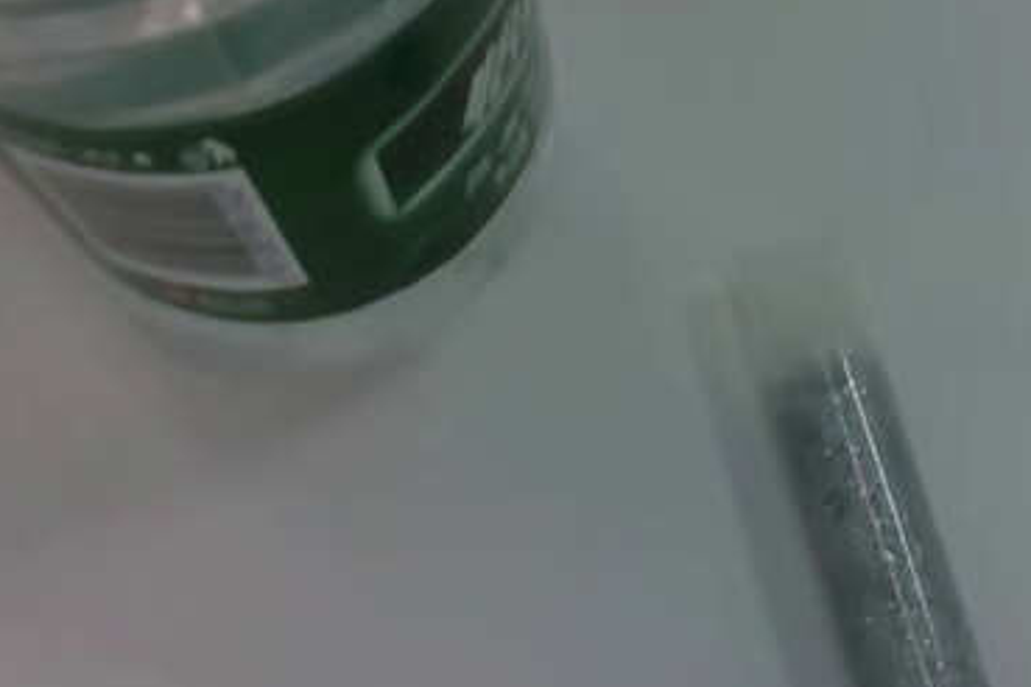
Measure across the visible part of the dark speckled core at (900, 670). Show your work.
Actual size ≈ 1.4 cm
Edge pixels: (857, 685), (973, 646)
Size in the image = √((973 − 857)² + (685 − 646)²) = 122 px
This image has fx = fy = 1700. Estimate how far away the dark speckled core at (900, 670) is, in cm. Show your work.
Distance = focal length × actual size ÷ size in the image = 1700 × 1.4 ÷ 122 = 19.5 cm
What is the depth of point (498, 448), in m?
0.209
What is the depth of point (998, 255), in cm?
21.8
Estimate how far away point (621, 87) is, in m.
0.225
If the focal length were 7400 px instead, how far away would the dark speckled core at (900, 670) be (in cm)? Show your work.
Distance = focal length × actual size ÷ size in the image = 7400 × 1.4 ÷ 122 = 84.9 cm
